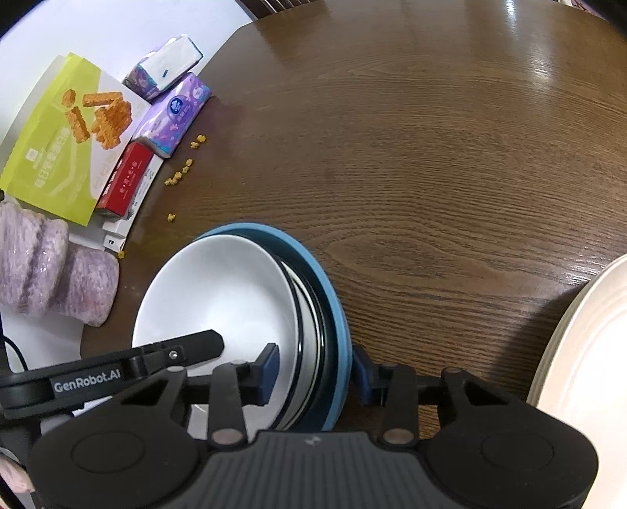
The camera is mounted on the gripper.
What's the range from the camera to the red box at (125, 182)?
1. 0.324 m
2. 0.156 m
1
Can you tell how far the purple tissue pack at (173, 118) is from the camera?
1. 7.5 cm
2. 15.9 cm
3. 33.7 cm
3
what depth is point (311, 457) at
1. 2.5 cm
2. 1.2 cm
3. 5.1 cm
3
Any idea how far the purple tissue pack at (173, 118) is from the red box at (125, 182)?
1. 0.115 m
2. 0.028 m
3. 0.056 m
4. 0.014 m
1
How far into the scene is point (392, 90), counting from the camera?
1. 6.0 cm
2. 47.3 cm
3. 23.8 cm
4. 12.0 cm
3
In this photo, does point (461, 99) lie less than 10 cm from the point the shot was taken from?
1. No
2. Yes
1
